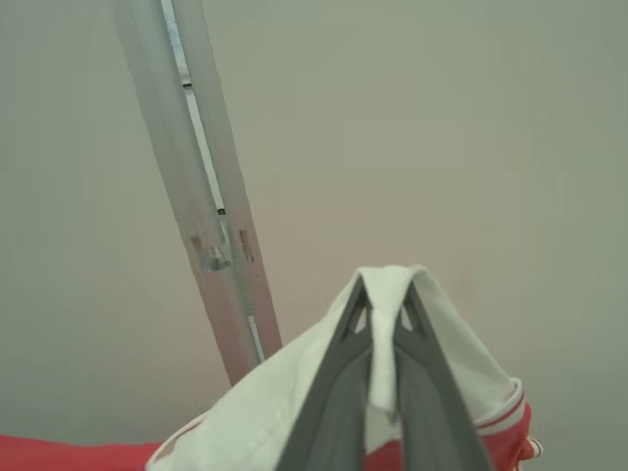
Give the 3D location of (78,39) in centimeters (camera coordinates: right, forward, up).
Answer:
(-21.5, 38.7, 18.0)

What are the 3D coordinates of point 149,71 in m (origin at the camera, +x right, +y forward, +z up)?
(-0.149, 0.380, 0.150)

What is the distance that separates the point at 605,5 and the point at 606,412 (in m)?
0.394

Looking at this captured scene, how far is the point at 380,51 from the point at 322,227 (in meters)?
0.168

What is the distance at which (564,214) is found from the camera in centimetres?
32.0

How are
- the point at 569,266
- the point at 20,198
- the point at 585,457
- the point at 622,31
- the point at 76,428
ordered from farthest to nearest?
the point at 76,428, the point at 20,198, the point at 585,457, the point at 569,266, the point at 622,31

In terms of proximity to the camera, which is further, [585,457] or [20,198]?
[20,198]

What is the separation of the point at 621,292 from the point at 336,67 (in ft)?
1.102

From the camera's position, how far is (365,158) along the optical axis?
35.6 centimetres

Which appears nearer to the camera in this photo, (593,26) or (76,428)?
(593,26)

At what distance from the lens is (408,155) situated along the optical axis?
0.344 metres

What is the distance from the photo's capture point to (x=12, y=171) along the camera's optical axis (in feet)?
1.504

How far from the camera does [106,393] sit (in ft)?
1.769

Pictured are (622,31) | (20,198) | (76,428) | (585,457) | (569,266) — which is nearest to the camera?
(622,31)

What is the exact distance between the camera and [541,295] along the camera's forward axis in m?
0.349

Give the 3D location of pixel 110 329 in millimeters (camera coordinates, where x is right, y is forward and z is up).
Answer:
(-245, 499, -114)

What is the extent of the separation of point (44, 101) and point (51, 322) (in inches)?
10.67

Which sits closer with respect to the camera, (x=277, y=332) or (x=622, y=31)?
(x=622, y=31)

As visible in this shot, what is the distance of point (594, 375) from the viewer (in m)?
0.359

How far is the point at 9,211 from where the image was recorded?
479mm

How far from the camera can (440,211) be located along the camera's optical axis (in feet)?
1.154

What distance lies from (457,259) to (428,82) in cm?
16.3

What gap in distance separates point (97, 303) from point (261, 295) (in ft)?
0.674
